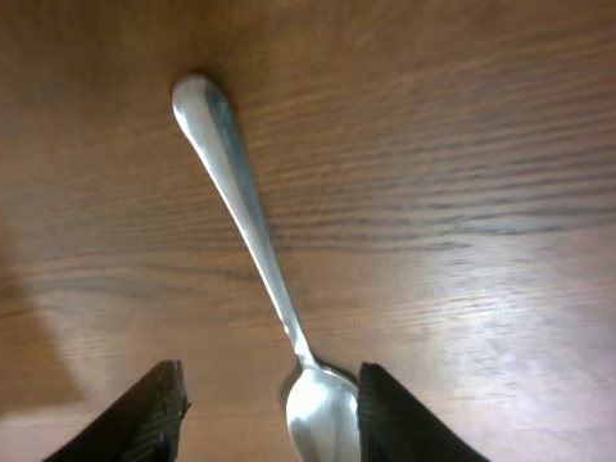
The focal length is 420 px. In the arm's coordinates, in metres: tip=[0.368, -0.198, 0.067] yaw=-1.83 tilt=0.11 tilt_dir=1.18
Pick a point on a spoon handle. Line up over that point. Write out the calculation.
Spoon handle: at (199, 100)
Where the gripper would land: (286, 243)
Offset right in the image ≈ -0.030 m
Offset up in the image ≈ 0.053 m
Image right, in the arm's axes = (cos(yaw), sin(yaw)) = (cos(-1.83), sin(-1.83)) = (-0.256, -0.967)
Image up, in the arm's axes = (-sin(yaw), cos(yaw)) = (0.967, -0.256)
Move = offset right × image right + offset up × image up = -0.030 × (-0.256, -0.967) + 0.053 × (0.967, -0.256) = (0.059, 0.015) m
Target = tip + move = (0.368, -0.198) + (0.059, 0.015) = (0.427, -0.183) m
Length of the move = √(0.059² + 0.015²) = 0.061 m
Lined up before the move (within 0.02 m)? 0.061 ≥ 0.02, so no
